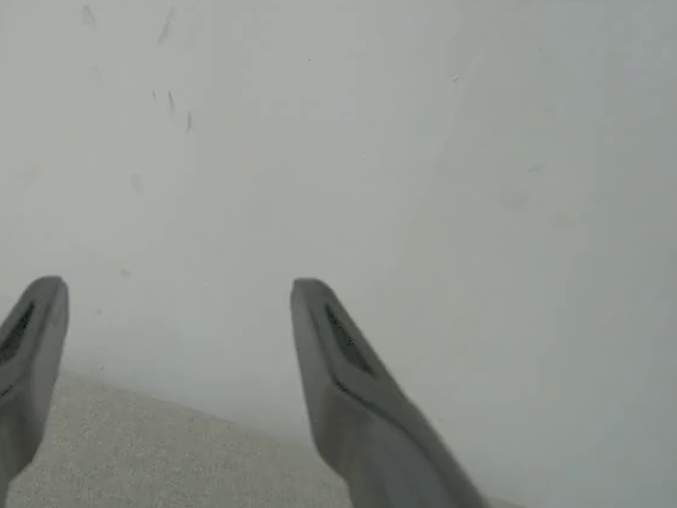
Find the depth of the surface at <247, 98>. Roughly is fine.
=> Somewhere near 45 cm.
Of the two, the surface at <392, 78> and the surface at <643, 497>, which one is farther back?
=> Probably the surface at <643, 497>.
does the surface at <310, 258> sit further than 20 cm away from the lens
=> Yep.
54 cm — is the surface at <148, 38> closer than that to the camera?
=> Yep.
